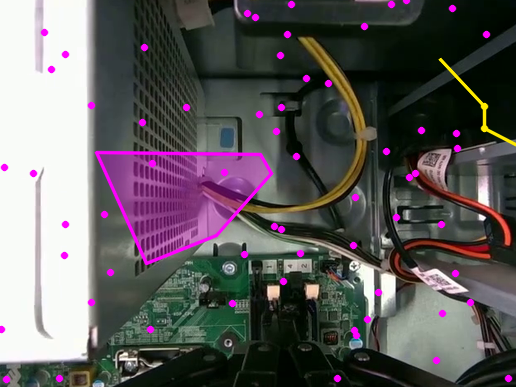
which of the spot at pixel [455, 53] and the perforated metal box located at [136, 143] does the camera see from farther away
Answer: The spot at pixel [455, 53]
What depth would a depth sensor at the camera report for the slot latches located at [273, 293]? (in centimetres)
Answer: ~17.8 centimetres
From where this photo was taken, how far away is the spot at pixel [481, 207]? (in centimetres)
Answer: ~12.3 centimetres
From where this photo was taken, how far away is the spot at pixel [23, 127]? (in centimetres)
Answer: ~4.8 centimetres
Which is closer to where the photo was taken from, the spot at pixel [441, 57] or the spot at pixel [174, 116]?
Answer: The spot at pixel [174, 116]
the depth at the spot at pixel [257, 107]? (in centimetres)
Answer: ~20.4 centimetres
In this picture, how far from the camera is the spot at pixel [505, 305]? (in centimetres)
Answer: ~10.1 centimetres
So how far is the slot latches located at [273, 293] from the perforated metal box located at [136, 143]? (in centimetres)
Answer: ~13.2 centimetres
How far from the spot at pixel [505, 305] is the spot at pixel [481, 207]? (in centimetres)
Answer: ~3.7 centimetres
